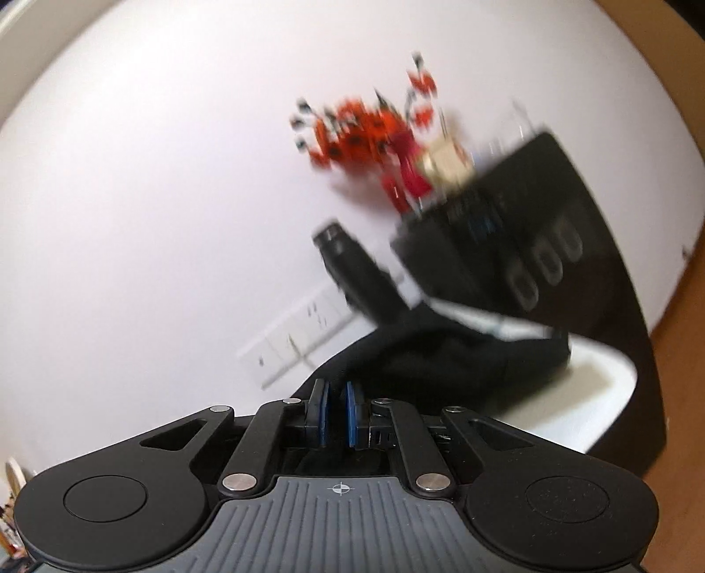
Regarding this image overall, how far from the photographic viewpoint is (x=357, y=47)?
0.723m

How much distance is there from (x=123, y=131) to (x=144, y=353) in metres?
0.658

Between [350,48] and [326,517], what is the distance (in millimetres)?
1022

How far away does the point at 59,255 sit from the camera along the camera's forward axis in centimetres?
75.6

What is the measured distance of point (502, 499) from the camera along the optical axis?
0.048m

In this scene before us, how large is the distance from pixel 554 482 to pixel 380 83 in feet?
3.067

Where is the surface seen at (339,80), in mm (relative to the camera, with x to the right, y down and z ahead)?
(17, -604, 733)

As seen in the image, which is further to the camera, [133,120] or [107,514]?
[133,120]

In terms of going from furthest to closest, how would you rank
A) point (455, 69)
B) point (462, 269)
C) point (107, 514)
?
point (455, 69), point (462, 269), point (107, 514)

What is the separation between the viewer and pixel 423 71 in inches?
28.60

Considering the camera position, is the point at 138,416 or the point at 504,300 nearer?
the point at 504,300

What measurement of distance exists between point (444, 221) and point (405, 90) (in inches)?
21.69

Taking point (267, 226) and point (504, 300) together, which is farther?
point (267, 226)

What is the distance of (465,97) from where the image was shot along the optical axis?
2.426 ft

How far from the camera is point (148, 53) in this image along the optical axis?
28.12 inches

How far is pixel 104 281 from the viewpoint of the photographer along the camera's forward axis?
76.4 centimetres

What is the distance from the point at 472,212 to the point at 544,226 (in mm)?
140

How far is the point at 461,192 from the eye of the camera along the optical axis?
431mm

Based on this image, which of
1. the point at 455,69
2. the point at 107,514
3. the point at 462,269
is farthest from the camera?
the point at 455,69

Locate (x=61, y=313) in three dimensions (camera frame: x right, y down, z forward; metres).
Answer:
(-0.835, 0.019, 0.766)

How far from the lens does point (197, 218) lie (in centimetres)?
75.9

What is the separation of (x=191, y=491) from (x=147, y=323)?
0.856 m

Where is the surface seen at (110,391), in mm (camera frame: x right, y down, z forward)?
(-647, 244, 783)
